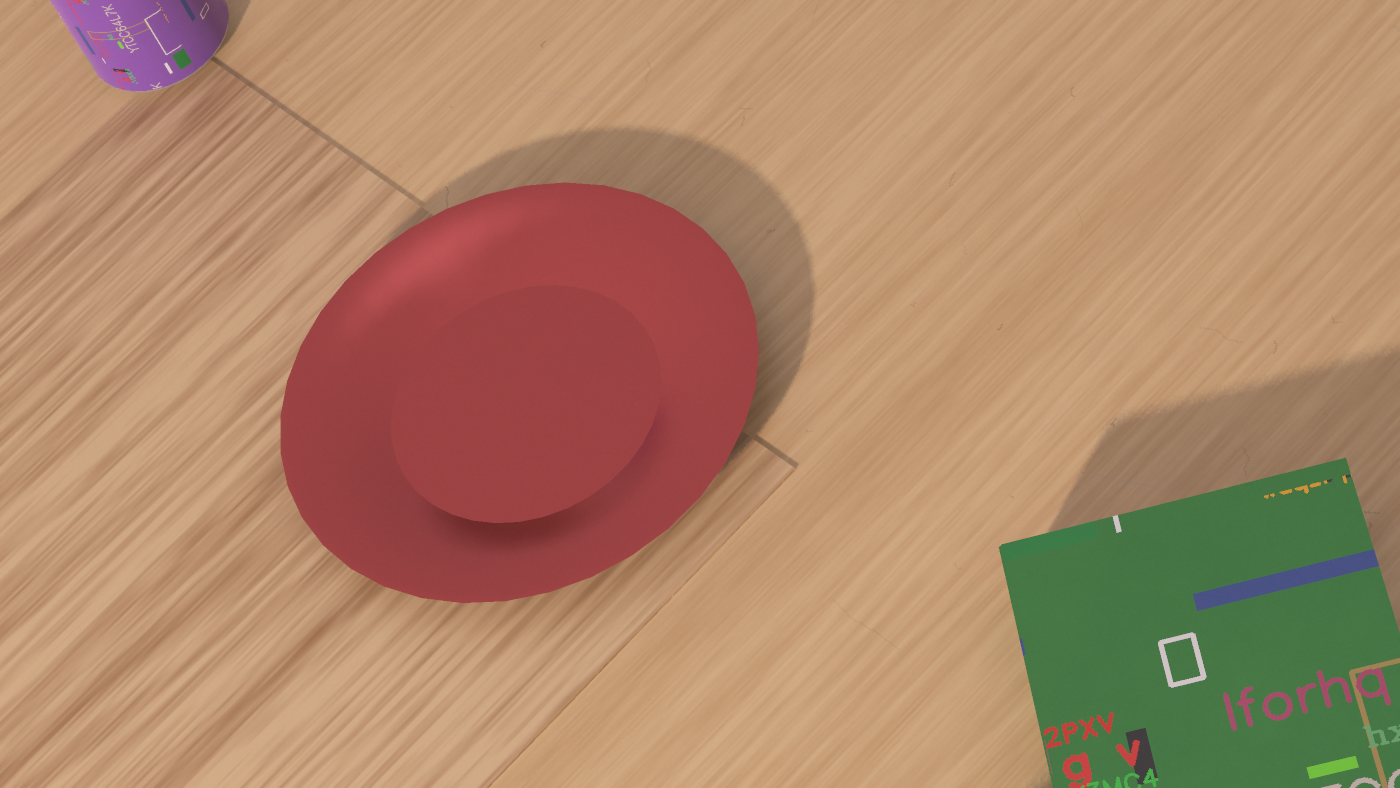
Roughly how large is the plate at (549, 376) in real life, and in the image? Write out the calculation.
True span ≈ 19.5 cm
Edges: (299, 510), (739, 275)
Span in the image = √((739 − 299)² + (510 − 275)²) = 499 px
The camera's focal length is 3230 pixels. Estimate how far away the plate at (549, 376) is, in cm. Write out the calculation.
Depth = focal length × true span / span in the image = 3230 × 19.5 / 499 = 126.2 cm
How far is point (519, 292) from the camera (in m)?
1.31
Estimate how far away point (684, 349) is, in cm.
126.4
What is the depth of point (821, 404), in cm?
124.6
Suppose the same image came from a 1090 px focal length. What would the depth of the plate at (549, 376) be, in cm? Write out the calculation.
Depth = focal length × true span / span in the image = 1090 × 19.5 / 499 = 42.6 cm
